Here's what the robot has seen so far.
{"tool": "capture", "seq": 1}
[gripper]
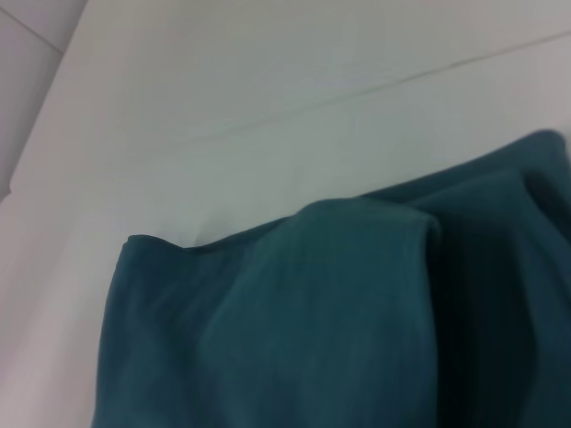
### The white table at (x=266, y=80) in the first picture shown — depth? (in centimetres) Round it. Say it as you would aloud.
Forty-four centimetres

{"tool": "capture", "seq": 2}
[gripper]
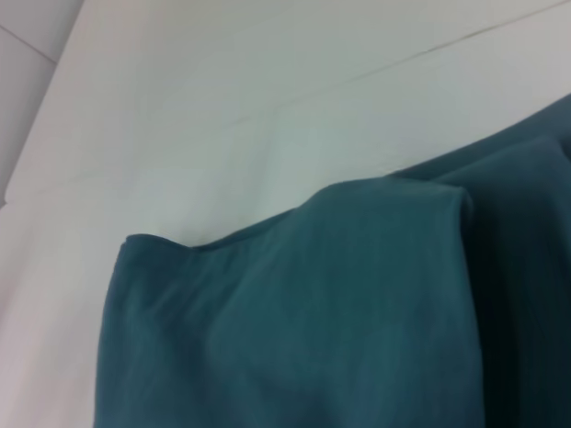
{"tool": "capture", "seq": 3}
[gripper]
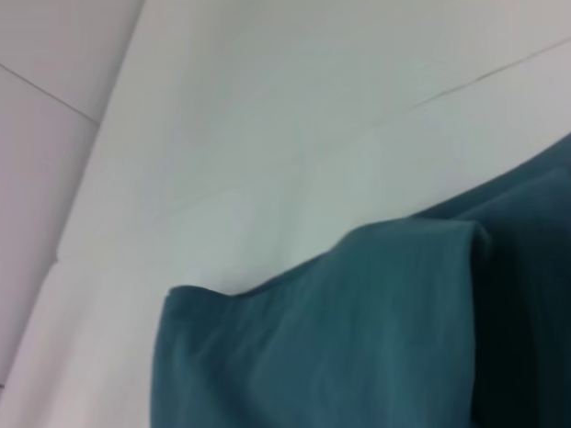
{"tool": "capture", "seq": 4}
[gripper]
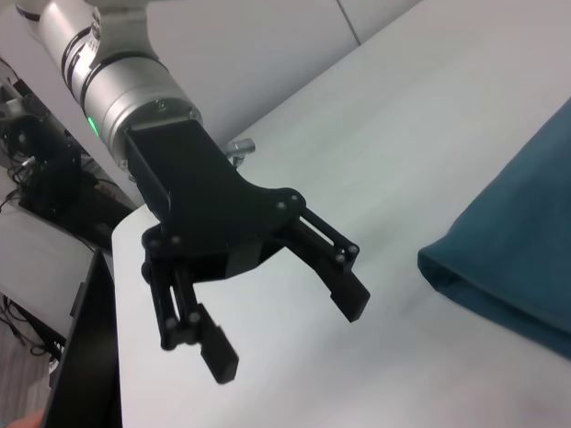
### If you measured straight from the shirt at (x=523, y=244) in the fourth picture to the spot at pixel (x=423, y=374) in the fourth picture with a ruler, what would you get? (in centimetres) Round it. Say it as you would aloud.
Eleven centimetres

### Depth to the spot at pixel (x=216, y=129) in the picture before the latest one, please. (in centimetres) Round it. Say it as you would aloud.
Fifty-three centimetres

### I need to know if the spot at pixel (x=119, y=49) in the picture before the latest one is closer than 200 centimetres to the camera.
Yes

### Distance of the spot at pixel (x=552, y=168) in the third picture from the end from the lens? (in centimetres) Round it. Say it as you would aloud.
Twenty-two centimetres

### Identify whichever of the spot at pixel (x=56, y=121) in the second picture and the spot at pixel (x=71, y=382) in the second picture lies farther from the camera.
The spot at pixel (x=56, y=121) in the second picture

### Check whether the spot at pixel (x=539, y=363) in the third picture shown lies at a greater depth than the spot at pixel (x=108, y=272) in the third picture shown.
No

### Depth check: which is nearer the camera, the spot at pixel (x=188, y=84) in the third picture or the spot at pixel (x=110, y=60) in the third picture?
The spot at pixel (x=188, y=84) in the third picture

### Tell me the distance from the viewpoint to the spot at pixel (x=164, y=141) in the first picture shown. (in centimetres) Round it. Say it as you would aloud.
Fifty centimetres

